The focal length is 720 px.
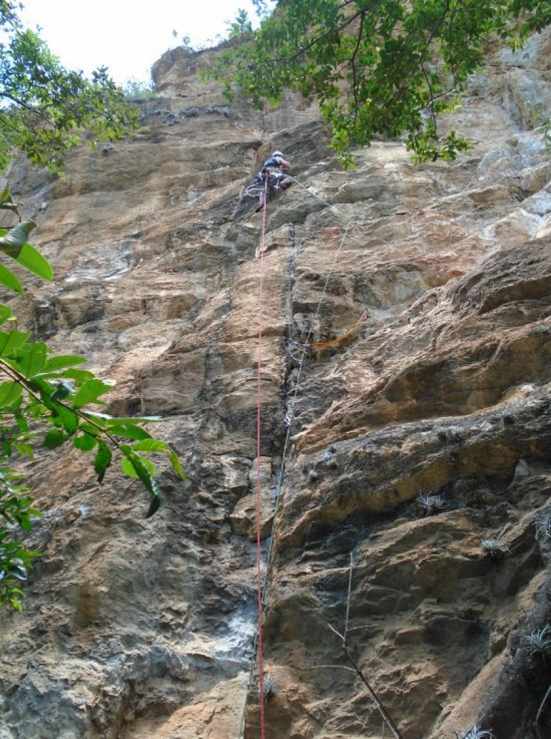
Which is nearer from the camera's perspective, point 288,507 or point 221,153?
point 288,507

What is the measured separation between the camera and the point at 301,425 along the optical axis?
5383 mm

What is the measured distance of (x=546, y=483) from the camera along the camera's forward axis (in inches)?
134

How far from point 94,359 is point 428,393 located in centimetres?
433

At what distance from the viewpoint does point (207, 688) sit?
12.5ft

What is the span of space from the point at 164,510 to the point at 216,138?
11.0 metres

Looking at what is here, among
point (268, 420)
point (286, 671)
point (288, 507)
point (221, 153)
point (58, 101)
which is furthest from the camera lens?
point (221, 153)

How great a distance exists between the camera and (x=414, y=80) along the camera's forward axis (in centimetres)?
523

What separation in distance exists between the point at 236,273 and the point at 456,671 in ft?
19.3

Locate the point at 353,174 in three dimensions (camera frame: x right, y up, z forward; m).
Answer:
(1.03, 2.59, 9.52)

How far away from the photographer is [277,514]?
4.39m

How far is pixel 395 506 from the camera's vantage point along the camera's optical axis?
3838mm

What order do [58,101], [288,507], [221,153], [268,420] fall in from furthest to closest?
[221,153], [58,101], [268,420], [288,507]

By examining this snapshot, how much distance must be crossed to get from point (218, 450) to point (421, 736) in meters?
2.81

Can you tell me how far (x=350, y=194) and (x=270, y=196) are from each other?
1230mm

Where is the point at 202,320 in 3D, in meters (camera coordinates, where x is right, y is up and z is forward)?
(-0.76, 0.50, 7.46)

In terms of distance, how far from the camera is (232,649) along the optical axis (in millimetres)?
3975

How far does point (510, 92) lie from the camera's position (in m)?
10.5

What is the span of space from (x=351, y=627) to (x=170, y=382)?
3.35 metres

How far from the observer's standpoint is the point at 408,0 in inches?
271

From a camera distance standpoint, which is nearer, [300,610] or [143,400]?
[300,610]

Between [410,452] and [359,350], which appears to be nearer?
[410,452]

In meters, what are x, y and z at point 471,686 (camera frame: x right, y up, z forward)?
(0.77, -1.24, 2.80)
